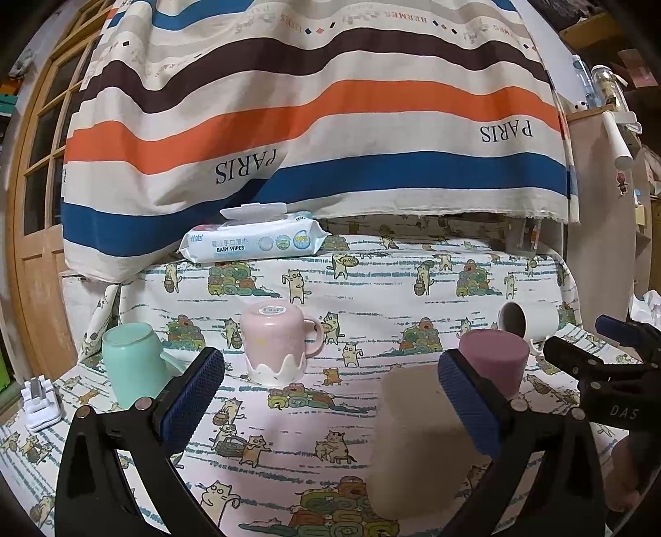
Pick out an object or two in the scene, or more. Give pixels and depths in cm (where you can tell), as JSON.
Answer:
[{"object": "white clip", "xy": [39, 399]}, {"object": "mint mug", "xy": [132, 364], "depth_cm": 20.1}, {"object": "purple-and-white cup", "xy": [493, 364], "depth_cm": 14.4}, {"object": "pink mug", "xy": [277, 343], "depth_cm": 28.5}, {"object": "beige cup", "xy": [417, 442], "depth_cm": 10.1}, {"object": "striped hanging cloth", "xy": [310, 124], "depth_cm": 36.7}]

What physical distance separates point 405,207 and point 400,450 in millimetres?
368

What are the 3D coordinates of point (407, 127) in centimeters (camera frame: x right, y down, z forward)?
(13.2, -24.9, 36.0)

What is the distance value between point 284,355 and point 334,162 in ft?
0.99

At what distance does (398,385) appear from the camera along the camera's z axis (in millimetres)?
137

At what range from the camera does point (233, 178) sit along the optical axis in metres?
0.35

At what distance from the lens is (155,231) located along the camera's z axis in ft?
0.99

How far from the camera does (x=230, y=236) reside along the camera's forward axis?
1.074 ft

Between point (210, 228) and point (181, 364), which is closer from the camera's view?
point (181, 364)

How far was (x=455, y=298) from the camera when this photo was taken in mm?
385

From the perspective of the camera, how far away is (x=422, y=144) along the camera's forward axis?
36.5 centimetres

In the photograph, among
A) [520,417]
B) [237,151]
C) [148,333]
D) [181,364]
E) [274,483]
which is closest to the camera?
[520,417]

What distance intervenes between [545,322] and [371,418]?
35.0 cm

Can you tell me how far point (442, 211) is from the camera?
1.299ft

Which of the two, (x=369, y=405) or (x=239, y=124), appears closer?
(x=369, y=405)

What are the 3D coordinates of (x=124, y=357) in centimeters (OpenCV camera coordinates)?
(-22.0, 8.8, 19.6)

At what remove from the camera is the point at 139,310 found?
34.9 centimetres

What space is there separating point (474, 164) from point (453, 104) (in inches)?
4.78
